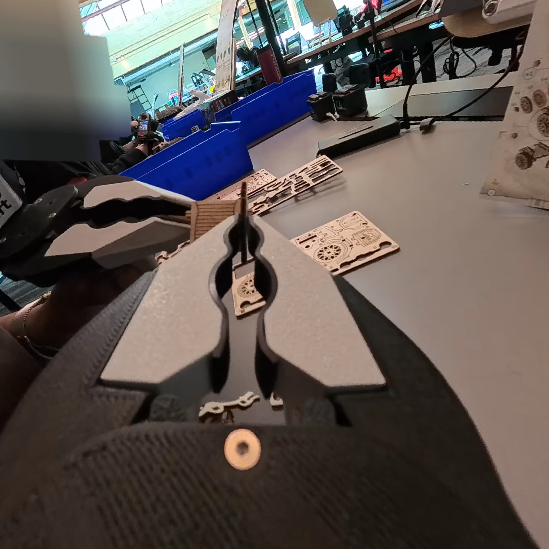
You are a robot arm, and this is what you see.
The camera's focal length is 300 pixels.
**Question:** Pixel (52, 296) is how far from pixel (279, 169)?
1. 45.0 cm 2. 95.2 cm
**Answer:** 1

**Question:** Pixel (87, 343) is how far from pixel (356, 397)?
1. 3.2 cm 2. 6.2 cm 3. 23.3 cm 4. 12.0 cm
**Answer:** 2

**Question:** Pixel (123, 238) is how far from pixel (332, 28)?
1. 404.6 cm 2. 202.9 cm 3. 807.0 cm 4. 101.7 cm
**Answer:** 1

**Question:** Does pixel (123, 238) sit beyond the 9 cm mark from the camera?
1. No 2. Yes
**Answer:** 2

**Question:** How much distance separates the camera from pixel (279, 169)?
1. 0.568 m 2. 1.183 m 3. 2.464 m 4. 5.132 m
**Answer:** 1

